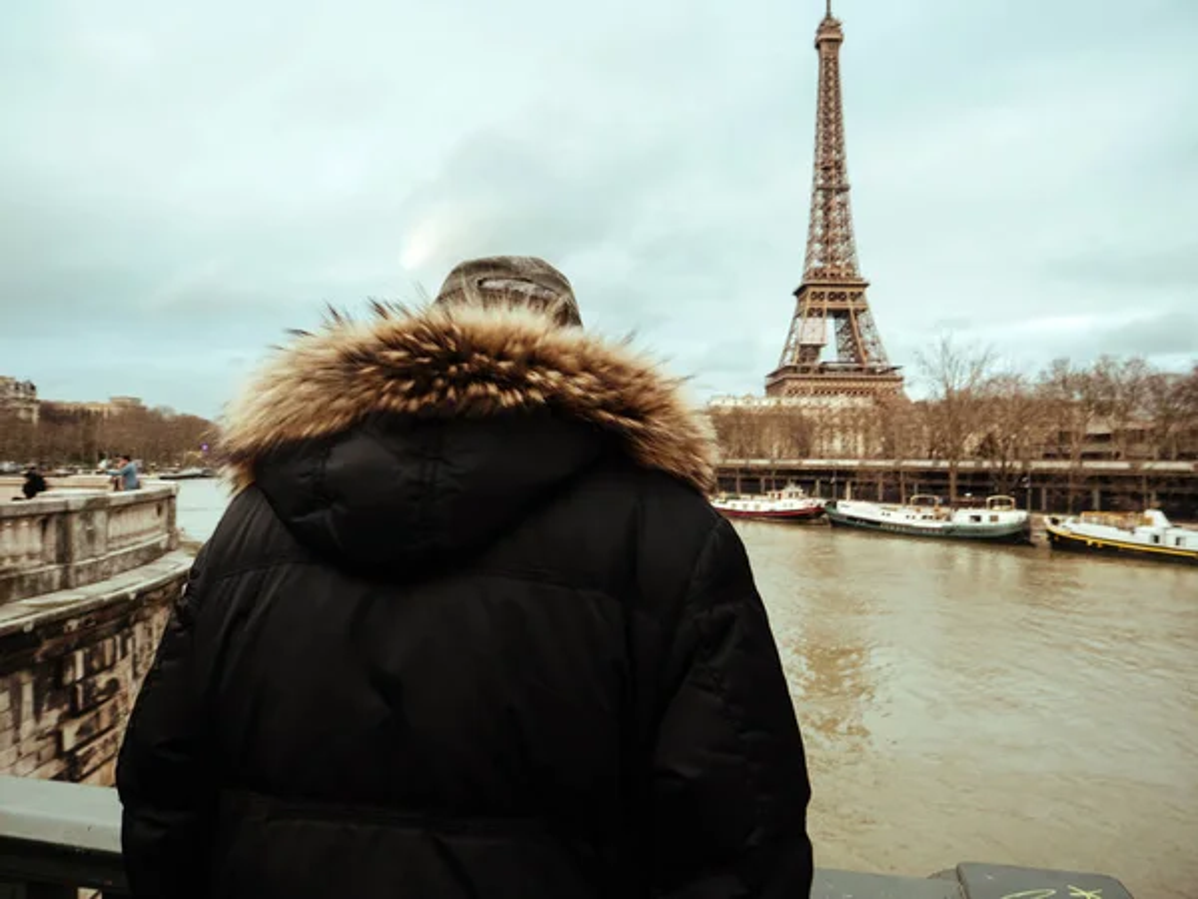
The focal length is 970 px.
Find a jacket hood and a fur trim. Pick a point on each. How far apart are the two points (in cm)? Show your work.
Jacket hood: at (446, 426), depth ≈ 103.1 cm
Fur trim: at (462, 386), depth ≈ 103.8 cm
Offset across the image ≈ 4.6 cm
Depth offset = 103.8 - 103.1 = 0.7 cm
Distance = sqrt(offset across the image^2 + depth offset^2) = sqrt(4.6^2 + 0.7^2) = 4.7 cm
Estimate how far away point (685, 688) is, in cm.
105.7
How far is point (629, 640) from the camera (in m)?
1.07
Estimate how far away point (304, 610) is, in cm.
106.2
